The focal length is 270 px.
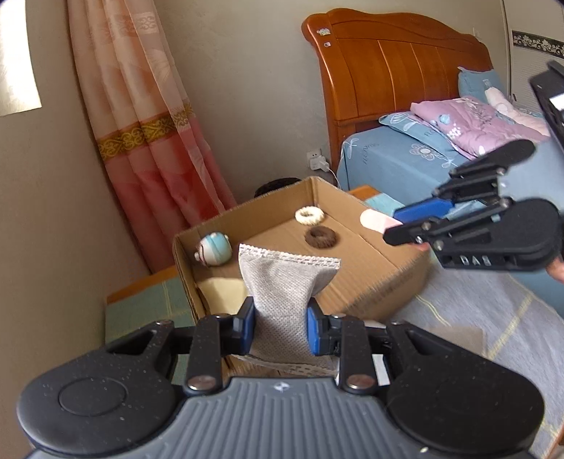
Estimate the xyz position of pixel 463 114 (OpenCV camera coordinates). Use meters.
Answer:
(0.781, -0.504, 0.891)

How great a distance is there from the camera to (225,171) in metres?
1.191

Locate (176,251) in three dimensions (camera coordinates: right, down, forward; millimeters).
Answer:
(-141, 29, 342)

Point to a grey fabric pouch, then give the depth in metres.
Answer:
(284,286), 0.150 metres

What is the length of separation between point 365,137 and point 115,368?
1208 millimetres

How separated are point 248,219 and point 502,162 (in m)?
0.354

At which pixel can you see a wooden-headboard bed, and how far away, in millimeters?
(404, 90), 1160 millimeters

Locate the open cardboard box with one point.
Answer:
(378, 282)

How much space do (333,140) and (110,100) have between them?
973 mm

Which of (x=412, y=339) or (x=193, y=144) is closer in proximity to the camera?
(x=412, y=339)

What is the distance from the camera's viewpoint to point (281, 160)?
129.8 centimetres

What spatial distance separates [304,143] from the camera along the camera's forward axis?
1.307 meters

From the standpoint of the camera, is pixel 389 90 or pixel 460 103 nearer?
pixel 460 103

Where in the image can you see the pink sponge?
(377, 220)

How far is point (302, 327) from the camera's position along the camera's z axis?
134mm

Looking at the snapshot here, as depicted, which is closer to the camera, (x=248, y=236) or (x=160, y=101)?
(x=248, y=236)

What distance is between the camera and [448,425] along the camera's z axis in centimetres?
3.7

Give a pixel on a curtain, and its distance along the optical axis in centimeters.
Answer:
(147, 134), 63.9 centimeters

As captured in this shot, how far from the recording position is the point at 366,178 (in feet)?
3.532

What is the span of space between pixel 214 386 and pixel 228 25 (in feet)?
4.093

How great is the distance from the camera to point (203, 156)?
0.869m

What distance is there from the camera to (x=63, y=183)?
363 millimetres
